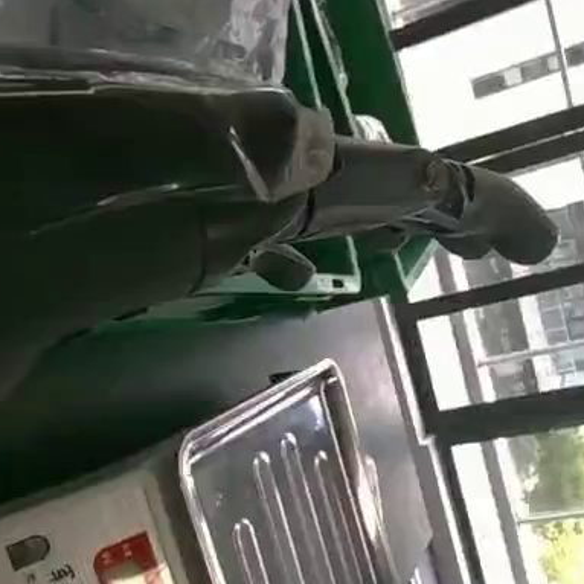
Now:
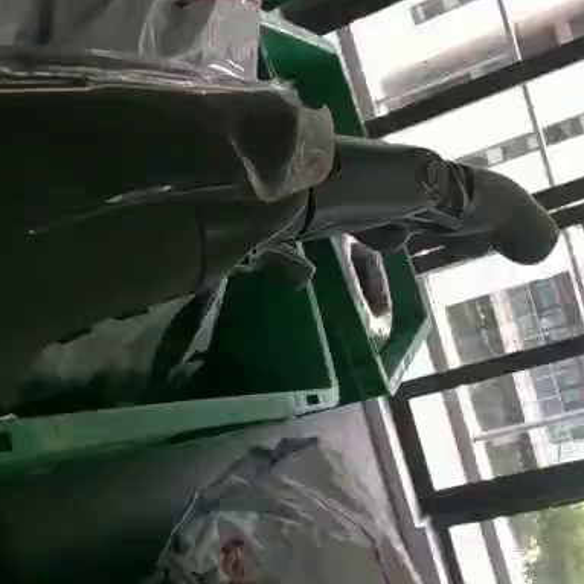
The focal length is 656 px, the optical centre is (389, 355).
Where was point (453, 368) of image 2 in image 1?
[461, 291]
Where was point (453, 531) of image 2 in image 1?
[455, 450]
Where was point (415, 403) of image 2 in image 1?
[422, 325]
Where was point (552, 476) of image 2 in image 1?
[554, 400]
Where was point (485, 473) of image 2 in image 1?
[488, 396]
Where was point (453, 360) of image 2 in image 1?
[461, 283]
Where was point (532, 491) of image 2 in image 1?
[535, 414]
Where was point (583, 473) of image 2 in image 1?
out of view
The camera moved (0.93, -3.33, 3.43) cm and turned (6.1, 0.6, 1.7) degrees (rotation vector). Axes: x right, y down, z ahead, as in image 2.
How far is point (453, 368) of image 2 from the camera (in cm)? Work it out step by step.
Same point in image 1: (461, 291)
Lens distortion: small
With the camera's turn undone = (461, 291) rotated by (-6.1, -0.6, -1.7) degrees = (453, 359)
Parallax in y = 359 − 368 = -9 px, too small to triangulate
Depth by eye ≈ 318.7 cm
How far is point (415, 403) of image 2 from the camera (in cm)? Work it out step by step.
Same point in image 1: (422, 325)
Lens distortion: small
With the camera's turn undone = (422, 325) rotated by (-6.1, -0.6, -1.7) degrees = (415, 394)
Parallax in y = 394 − 403 = -9 px, too small to triangulate
Depth by eye ≈ 332.3 cm
